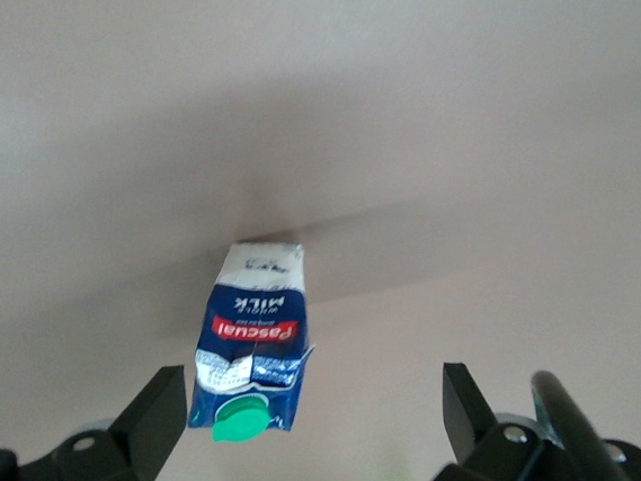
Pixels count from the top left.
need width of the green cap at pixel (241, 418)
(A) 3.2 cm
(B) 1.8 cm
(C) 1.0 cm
(A)

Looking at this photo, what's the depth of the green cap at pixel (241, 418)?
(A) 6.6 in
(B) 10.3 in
(B)

